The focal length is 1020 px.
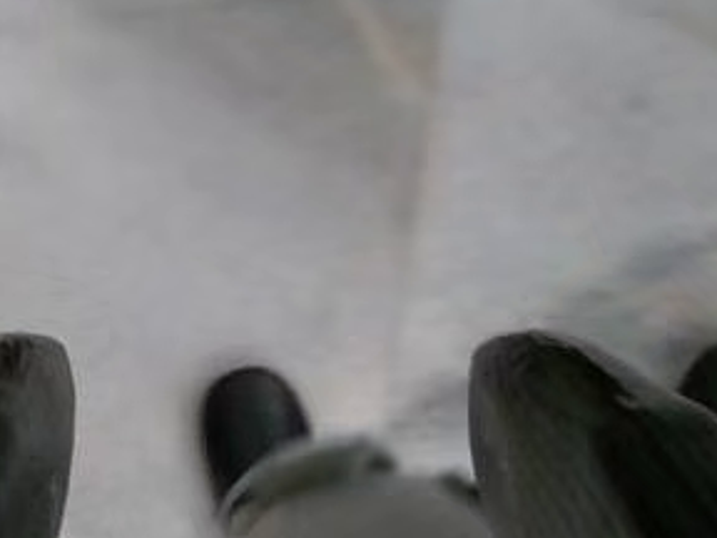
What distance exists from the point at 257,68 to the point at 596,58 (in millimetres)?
223

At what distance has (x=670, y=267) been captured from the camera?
69.5cm

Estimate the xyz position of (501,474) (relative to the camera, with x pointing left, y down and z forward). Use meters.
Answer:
(-0.013, 0.019, 0.097)

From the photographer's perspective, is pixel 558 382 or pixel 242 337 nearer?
pixel 558 382

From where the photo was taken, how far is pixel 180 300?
643mm

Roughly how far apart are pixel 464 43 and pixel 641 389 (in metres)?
0.622

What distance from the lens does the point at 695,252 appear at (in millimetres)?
699

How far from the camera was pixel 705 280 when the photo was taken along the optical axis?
698 millimetres

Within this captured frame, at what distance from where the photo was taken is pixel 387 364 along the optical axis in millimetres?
661

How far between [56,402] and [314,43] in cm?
60.1

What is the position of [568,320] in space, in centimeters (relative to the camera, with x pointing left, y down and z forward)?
(-13.4, 3.3, 68.3)

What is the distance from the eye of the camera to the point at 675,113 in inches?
27.69

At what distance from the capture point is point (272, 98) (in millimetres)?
662

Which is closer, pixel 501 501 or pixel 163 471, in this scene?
pixel 501 501

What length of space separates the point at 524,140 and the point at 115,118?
0.267m

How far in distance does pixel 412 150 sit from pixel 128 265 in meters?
0.199

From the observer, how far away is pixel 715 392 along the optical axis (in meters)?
0.658

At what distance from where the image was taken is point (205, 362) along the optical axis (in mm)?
643

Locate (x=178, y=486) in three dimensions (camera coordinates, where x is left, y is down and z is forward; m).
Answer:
(0.115, 0.140, 0.635)

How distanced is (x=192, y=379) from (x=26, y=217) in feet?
0.496
